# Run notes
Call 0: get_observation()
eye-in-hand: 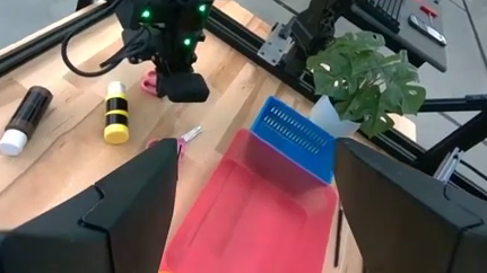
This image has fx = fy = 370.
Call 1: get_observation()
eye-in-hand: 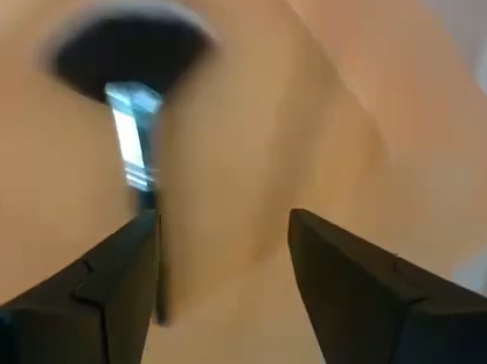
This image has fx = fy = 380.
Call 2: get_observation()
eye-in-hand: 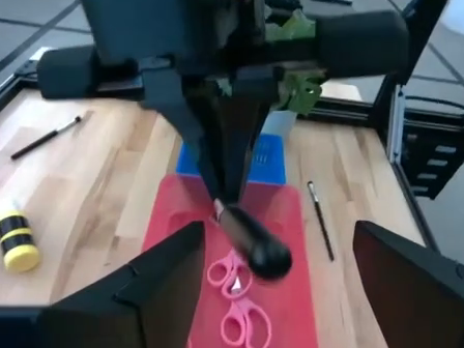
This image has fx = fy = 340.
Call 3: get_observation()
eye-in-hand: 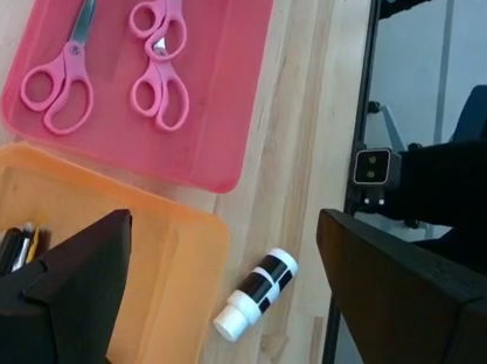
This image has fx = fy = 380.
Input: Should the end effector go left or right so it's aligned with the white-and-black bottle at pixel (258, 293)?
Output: Right.
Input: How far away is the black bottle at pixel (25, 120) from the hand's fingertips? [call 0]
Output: 44.6 cm.
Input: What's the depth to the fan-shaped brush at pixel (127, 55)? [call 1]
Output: 17.0 cm.
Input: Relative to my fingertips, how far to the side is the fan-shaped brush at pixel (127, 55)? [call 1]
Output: Left: 3.9 cm.
